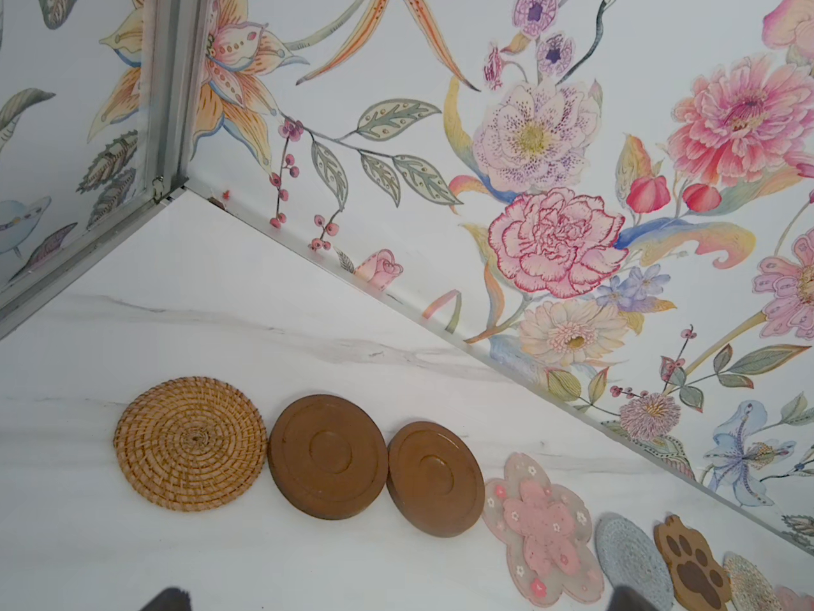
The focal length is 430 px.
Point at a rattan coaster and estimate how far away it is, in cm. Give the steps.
Location: (190, 431)
Opposite edges: (167, 382), (216, 506)
Size in the image = √((216 - 167)² + (506 - 382)²) = 133 px
Actual size ≈ 10.4 cm
Distance from the camera = focal length · actual size / size in the image = 430 · 10.4 / 133 = 33.6 cm
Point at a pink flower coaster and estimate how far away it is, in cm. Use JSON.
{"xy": [534, 514], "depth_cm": 46.4}
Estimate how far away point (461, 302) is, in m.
0.582
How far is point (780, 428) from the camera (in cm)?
62.8
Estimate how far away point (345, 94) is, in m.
0.450
